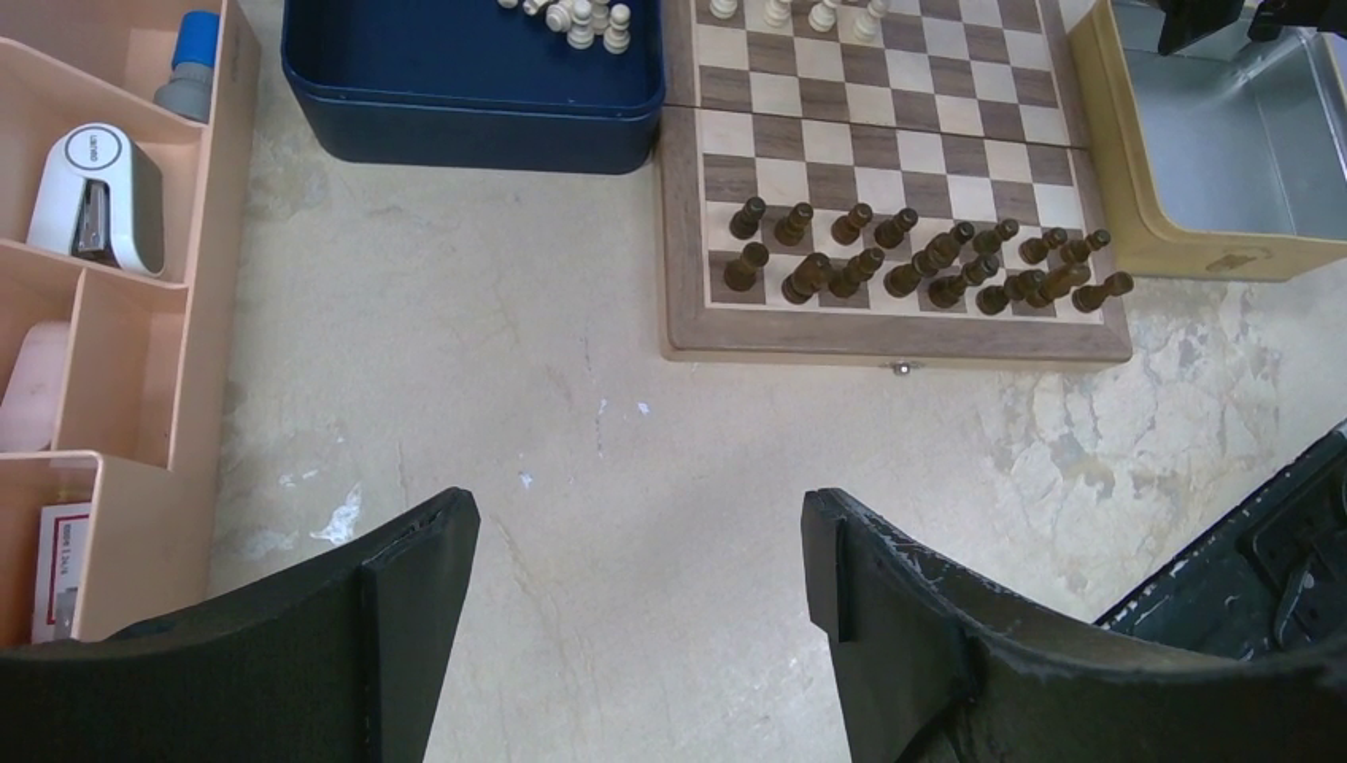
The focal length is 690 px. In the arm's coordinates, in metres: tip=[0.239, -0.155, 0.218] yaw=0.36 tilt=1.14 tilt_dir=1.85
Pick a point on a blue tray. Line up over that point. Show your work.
Blue tray: at (477, 112)
Where the gripper would land: (587, 559)
Offset right in the image ≈ -0.067 m
Offset up in the image ≈ 0.206 m
Image right, in the arm's axes = (cos(yaw), sin(yaw)) = (cos(0.36), sin(0.36)) = (0.936, 0.352)
Image up, in the arm's axes = (-sin(yaw), cos(yaw)) = (-0.352, 0.936)
Move = offset right × image right + offset up × image up = -0.067 × (0.936, 0.352) + 0.206 × (-0.352, 0.936) = (-0.135, 0.169) m
Target = tip + move = (0.239, -0.155) + (-0.135, 0.169) = (0.104, 0.014) m
Distance to move = √((-0.135)² + 0.169²) = 0.216 m
Lined up to begin with (within 0.02 m)? 0.216 ≥ 0.02, so no
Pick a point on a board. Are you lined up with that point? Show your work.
Board: at (890, 337)
Where the gripper would land: (587, 559)
Offset right in the image ≈ 0.161 m
Offset up in the image ≈ 0.121 m
Image right, in the arm's axes = (cos(yaw), sin(yaw)) = (cos(0.36), sin(0.36)) = (0.936, 0.352)
Image up, in the arm's axes = (-sin(yaw), cos(yaw)) = (-0.352, 0.936)
Move = offset right × image right + offset up × image up = 0.161 × (0.936, 0.352) + 0.121 × (-0.352, 0.936) = (0.108, 0.170) m
Target = tip + move = (0.239, -0.155) + (0.108, 0.170) = (0.347, 0.015) m
Distance to move = √(0.108² + 0.170²) = 0.201 m
Lined up (within 0.02 m)? 0.201 ≥ 0.02, so no
